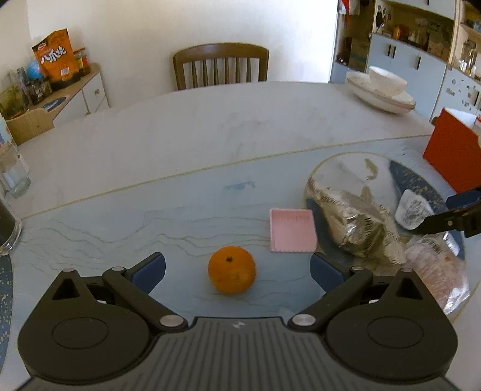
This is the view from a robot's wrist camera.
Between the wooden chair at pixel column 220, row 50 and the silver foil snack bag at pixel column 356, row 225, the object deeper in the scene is the wooden chair.
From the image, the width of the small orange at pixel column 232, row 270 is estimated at 38 millimeters.
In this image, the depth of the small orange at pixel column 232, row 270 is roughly 164 millimeters.
